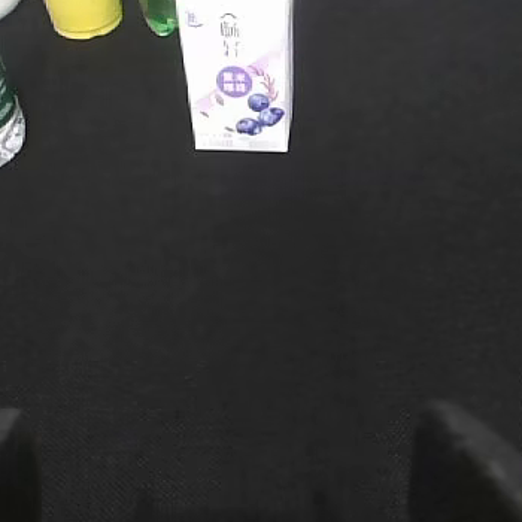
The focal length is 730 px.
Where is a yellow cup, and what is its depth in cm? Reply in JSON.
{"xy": [85, 8], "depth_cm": 46.0}
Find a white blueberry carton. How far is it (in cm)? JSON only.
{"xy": [234, 20], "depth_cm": 34.4}
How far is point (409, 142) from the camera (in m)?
0.39
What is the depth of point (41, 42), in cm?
46.9
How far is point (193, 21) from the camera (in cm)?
34.7
